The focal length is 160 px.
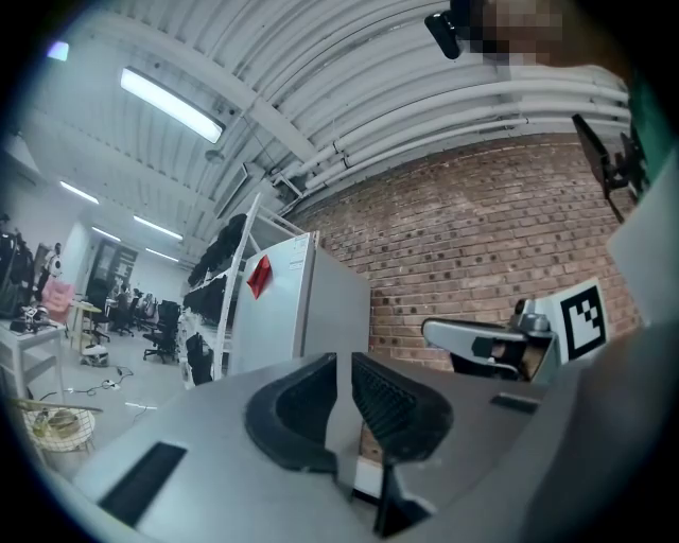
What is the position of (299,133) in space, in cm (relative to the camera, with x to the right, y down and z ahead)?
(-42.6, -138.1, 126.8)

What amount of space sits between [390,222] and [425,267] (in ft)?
1.411

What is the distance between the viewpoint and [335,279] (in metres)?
0.674

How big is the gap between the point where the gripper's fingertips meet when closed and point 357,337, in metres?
0.710

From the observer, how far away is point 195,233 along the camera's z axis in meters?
3.099

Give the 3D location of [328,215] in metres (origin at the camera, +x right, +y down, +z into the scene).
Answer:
(-0.143, -0.564, 1.551)

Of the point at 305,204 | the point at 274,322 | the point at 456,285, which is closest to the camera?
the point at 274,322

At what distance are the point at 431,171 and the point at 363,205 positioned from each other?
0.616 m

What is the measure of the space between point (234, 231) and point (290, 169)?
100.9 cm

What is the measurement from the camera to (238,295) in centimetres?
77.6

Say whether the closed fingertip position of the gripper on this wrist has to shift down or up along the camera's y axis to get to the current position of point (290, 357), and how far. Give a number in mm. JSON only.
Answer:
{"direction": "down", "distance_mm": 204}

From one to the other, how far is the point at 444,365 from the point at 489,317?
1.070 feet

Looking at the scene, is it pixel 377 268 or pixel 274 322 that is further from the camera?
pixel 377 268

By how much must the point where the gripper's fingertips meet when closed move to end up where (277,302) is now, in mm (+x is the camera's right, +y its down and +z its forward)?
(-239, 57, 430)

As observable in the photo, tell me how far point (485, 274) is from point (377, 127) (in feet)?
3.965

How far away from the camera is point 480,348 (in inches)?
4.60

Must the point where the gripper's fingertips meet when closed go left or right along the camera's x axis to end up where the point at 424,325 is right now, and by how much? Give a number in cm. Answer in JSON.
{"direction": "right", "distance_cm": 8.7}

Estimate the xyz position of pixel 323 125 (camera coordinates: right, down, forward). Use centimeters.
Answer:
(-19.1, -142.8, 123.3)

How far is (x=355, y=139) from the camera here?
103.7cm

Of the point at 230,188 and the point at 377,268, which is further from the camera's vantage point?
the point at 230,188

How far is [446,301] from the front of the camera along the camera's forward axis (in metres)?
0.750

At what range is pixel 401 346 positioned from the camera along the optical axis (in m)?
0.812

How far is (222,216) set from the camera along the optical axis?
214.7 cm

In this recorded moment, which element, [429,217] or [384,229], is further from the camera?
[384,229]

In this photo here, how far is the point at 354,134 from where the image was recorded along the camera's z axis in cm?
100.5

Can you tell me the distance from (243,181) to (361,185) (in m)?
1.338

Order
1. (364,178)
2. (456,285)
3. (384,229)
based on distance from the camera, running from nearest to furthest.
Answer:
(456,285), (384,229), (364,178)
